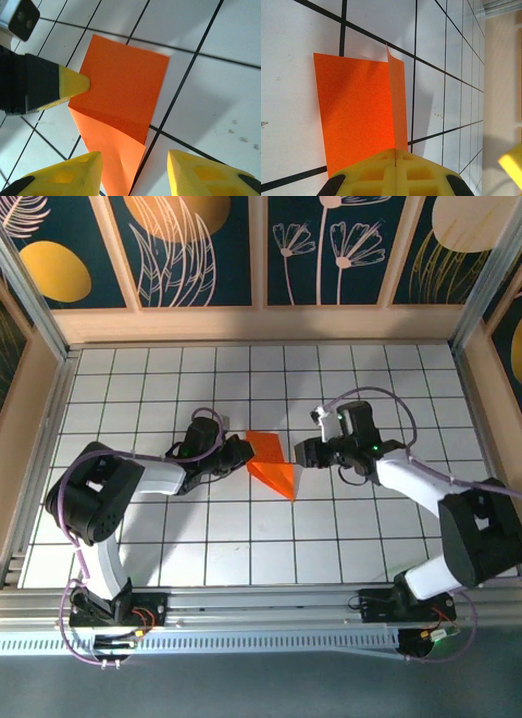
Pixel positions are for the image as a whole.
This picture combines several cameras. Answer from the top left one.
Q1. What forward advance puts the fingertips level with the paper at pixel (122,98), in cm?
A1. It's 10.5 centimetres.

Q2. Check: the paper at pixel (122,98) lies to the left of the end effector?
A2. yes

